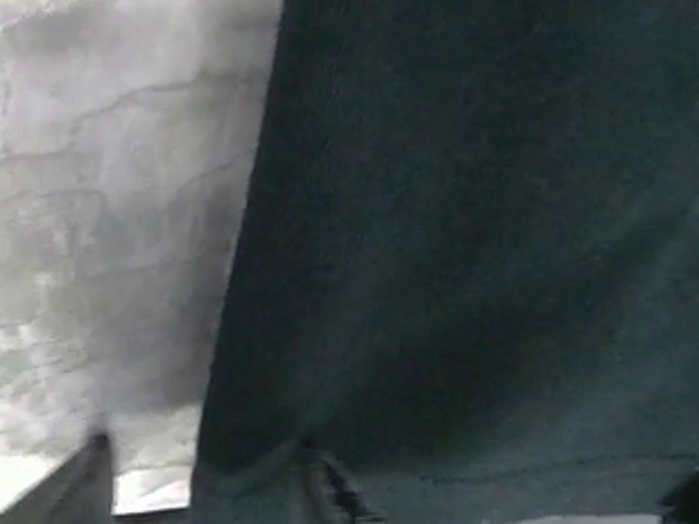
sensor-to-point (521, 301) distance (m): 0.129
d(point (514, 337), point (195, 407)) (m): 0.050
point (666, 310) depth from viewpoint (m): 0.136
